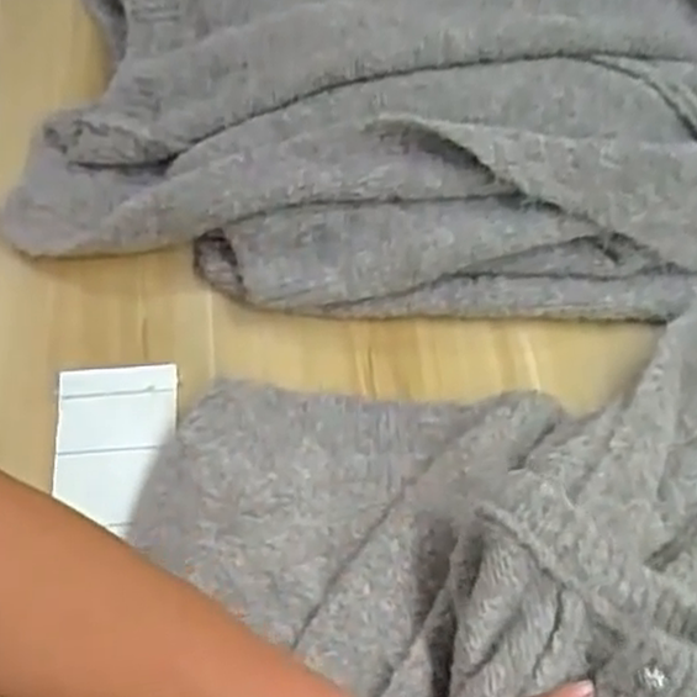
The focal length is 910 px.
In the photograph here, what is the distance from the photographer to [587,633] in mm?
455

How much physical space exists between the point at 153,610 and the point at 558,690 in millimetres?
213

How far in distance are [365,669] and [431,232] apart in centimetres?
27.8

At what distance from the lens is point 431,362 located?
0.623m

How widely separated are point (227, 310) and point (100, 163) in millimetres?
152

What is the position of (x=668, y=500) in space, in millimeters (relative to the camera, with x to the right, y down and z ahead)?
(190, 90, 534)

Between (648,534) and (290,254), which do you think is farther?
(290,254)

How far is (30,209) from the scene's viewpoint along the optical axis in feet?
2.179

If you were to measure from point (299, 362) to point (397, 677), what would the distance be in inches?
9.18

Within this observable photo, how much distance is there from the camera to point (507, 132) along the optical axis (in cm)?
59.5

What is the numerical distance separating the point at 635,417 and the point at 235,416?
24.5cm

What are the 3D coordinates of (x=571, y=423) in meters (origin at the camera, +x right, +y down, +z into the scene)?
(0.136, 0.046, 0.550)

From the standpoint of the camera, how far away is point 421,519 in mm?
520

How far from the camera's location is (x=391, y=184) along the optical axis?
58.9cm

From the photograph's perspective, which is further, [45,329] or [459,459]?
[45,329]

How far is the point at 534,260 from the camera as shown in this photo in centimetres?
61.6

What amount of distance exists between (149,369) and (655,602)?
1.131 ft

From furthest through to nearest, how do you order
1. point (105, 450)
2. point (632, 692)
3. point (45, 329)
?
point (45, 329)
point (105, 450)
point (632, 692)

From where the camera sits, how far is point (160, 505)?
0.534m

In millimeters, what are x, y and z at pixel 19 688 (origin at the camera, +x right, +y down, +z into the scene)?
(-126, 130, 350)

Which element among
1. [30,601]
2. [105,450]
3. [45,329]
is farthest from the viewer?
[45,329]

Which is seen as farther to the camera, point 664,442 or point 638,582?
point 664,442

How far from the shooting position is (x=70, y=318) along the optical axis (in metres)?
0.649
